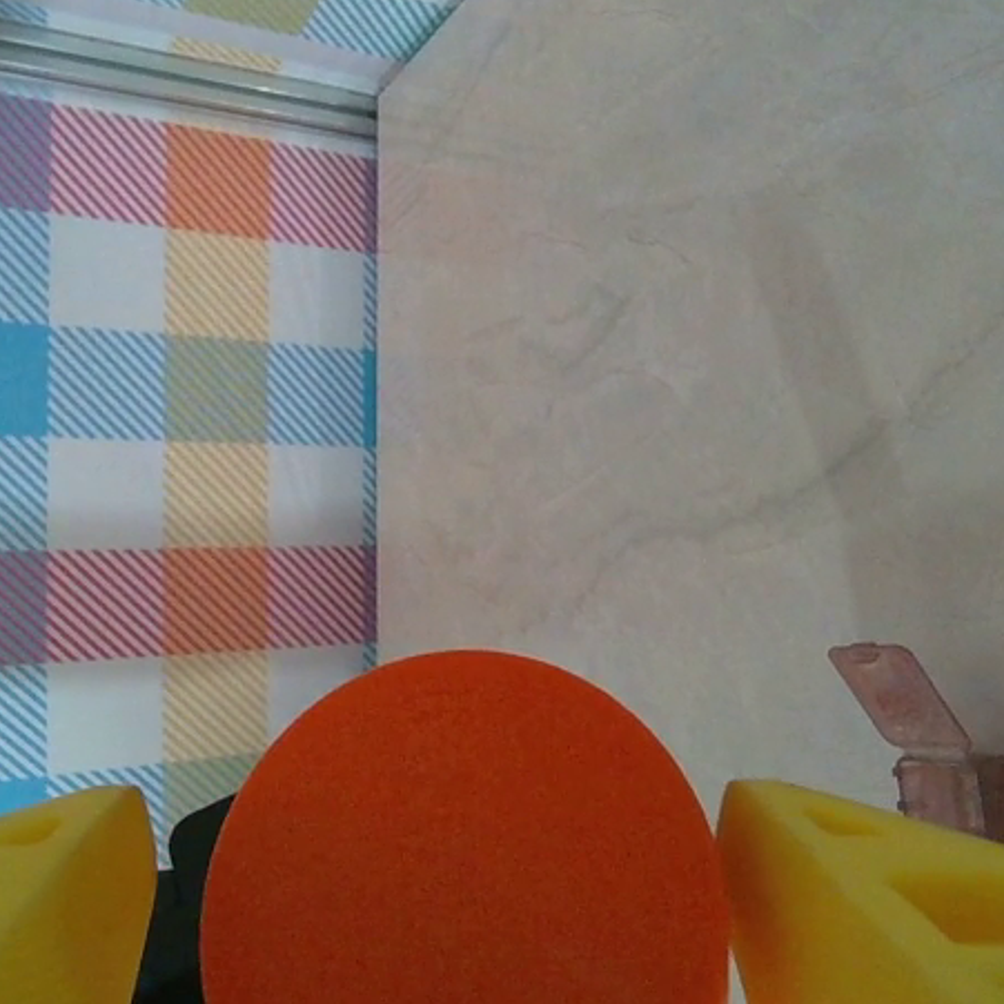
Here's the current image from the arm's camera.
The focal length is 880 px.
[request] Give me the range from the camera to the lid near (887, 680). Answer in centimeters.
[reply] Approximately 25.3 cm.
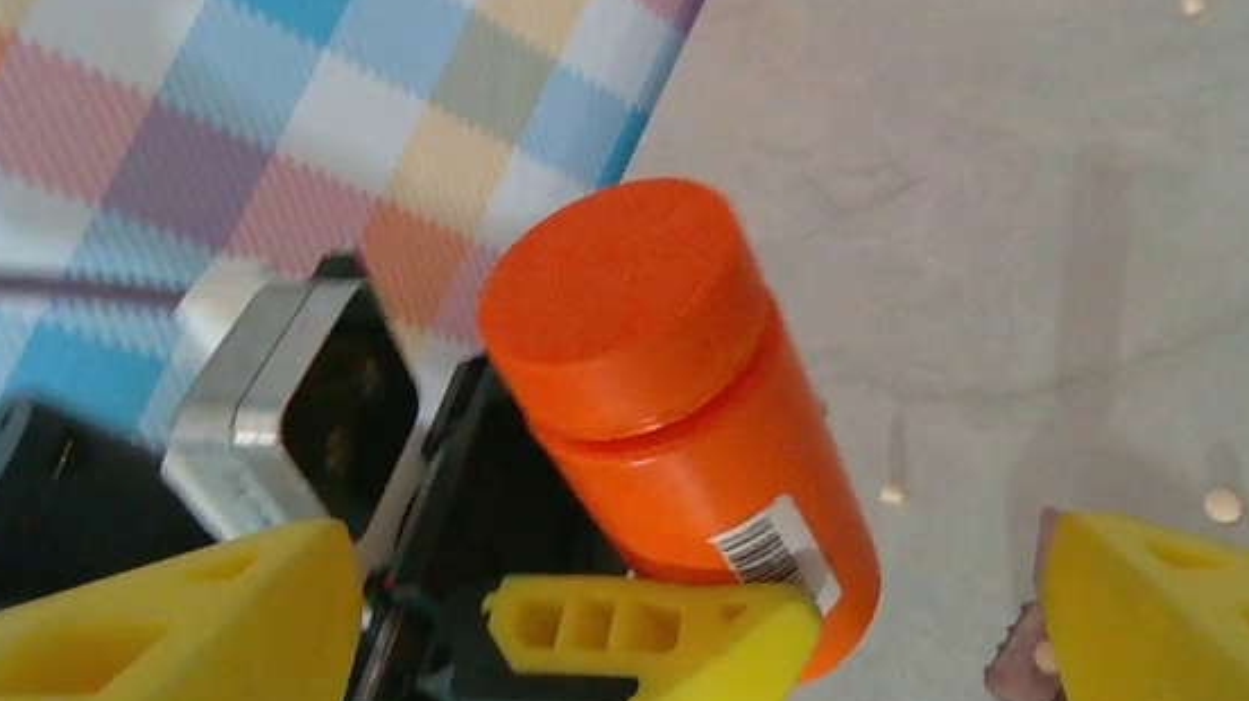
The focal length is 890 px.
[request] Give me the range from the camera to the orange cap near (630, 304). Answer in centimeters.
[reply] Approximately 14.5 cm.
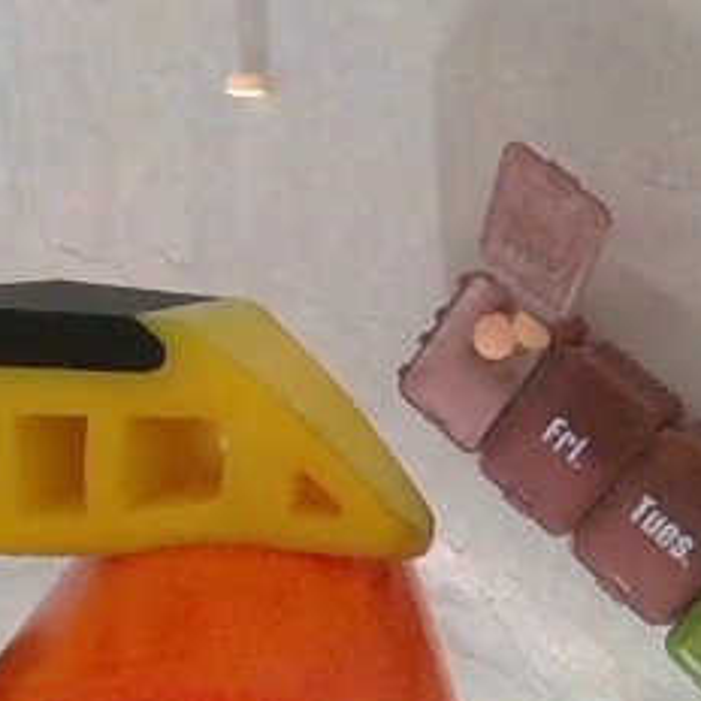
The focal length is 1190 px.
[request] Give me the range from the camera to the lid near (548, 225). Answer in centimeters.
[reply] Approximately 24.8 cm.
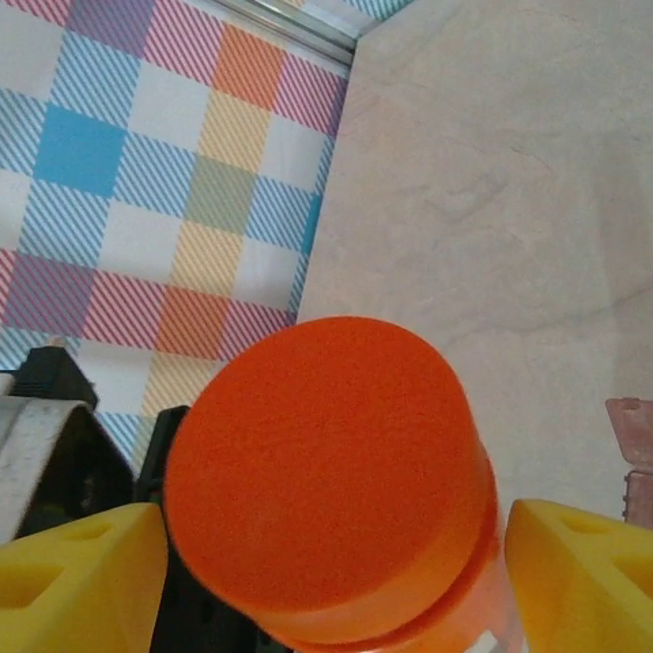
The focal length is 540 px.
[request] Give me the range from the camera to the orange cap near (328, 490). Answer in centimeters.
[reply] Approximately 7.7 cm.
